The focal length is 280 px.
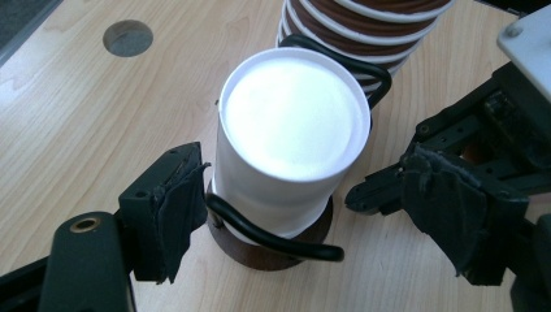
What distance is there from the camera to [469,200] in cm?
7.2

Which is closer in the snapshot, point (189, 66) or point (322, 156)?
point (322, 156)

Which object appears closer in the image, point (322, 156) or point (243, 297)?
point (322, 156)

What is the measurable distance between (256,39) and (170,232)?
11.05 inches

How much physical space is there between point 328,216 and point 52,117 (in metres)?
0.263

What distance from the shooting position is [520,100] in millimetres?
139

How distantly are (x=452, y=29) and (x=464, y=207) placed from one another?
0.377 m

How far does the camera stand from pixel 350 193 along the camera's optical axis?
19.1 centimetres

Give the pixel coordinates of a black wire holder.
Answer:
(273, 235)

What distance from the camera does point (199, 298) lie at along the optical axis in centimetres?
21.5

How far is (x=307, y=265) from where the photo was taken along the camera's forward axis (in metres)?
0.232

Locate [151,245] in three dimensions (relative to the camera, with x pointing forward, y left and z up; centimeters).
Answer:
(7.0, 3.1, -2.3)

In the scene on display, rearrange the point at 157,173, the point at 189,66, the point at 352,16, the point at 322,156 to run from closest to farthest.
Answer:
the point at 157,173, the point at 322,156, the point at 352,16, the point at 189,66

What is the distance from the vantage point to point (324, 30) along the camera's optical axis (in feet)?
0.486

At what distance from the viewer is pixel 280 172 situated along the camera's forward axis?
10.8cm

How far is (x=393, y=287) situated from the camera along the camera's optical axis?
9.18 inches

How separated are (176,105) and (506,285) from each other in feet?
1.118

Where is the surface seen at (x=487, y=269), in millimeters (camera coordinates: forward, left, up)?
(71, -55, -29)
